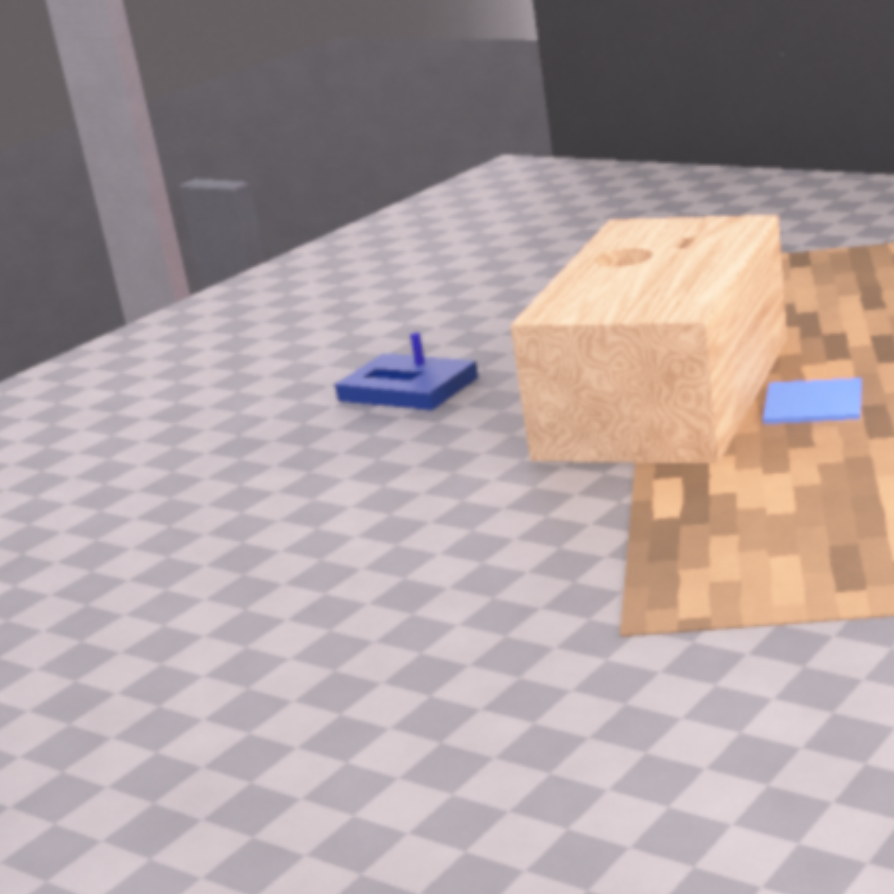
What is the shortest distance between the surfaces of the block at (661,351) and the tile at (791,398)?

Approximately 0.2 inches.

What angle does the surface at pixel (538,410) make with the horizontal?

Approximately 90 deg.

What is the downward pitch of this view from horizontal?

Approximately 22 deg.

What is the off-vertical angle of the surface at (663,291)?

Approximately 90 deg.

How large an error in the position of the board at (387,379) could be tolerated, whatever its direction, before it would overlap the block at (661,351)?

Approximately 2.8 inches.

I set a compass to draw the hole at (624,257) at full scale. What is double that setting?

Approximately 1.3 inches.

